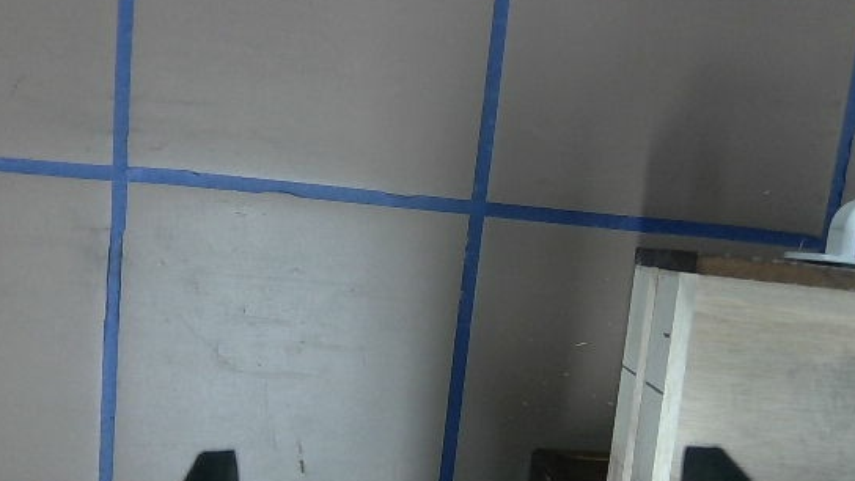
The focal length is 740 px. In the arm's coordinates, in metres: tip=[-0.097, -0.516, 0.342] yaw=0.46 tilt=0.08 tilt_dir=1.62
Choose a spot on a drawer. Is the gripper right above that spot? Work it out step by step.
Drawer: pixel (772, 420)
Spot straight below the gripper: (421, 264)
Error right in the image ≈ 0.180 m
Error up in the image ≈ -0.071 m
Image right, in the arm's axes = (cos(yaw), sin(yaw)) = (cos(0.46), sin(0.46)) = (0.896, 0.444)
Image up, in the arm's axes = (-sin(yaw), cos(yaw)) = (-0.444, 0.896)
Move = error right × image right + error up × image up = 0.180 × (0.896, 0.444) + (-0.071) × (-0.444, 0.896) = (0.193, 0.016) m
Target = tip + move = (-0.097, -0.516) + (0.193, 0.016) = (0.096, -0.500) m
Length of the move = √(0.193² + 0.016²) = 0.194 m
Lined up (within 0.02 m)? 0.194 ≥ 0.02, so no
